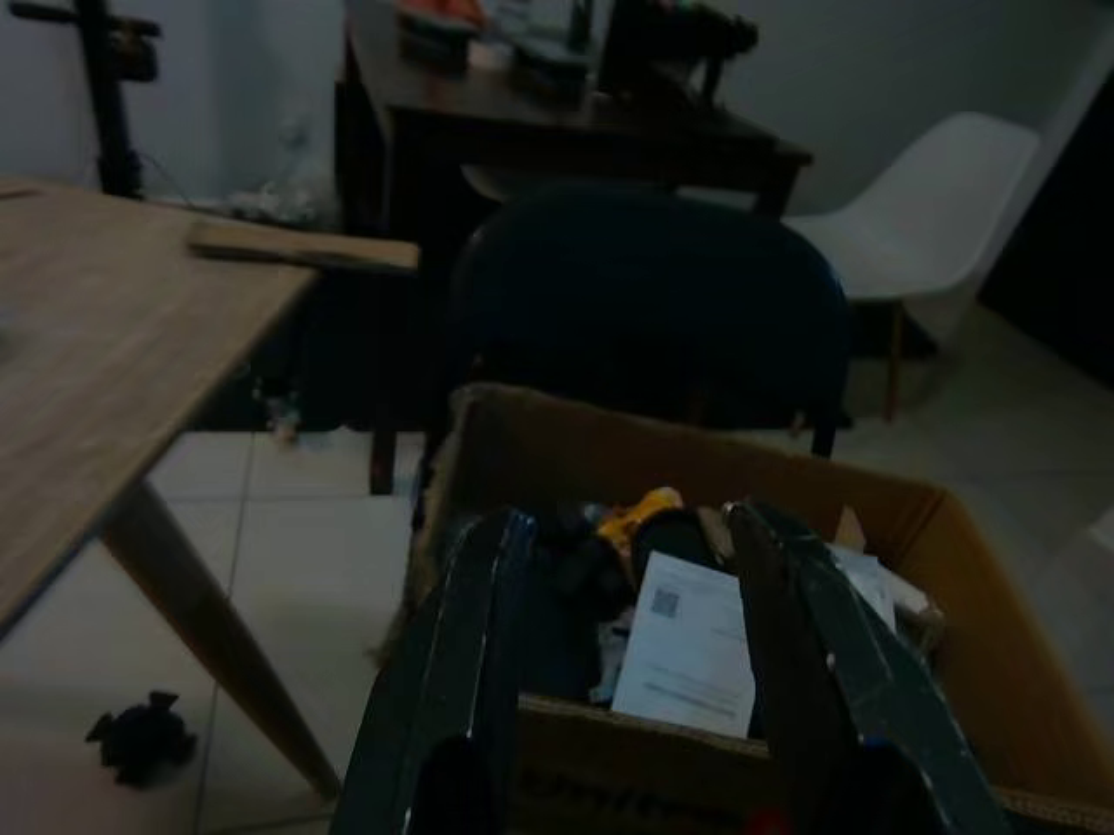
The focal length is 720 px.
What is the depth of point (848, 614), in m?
0.079
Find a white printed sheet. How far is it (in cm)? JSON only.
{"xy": [691, 647], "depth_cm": 50.4}
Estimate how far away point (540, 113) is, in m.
1.006
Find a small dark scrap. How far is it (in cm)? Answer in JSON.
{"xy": [140, 736], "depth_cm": 82.9}
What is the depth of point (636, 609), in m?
0.549
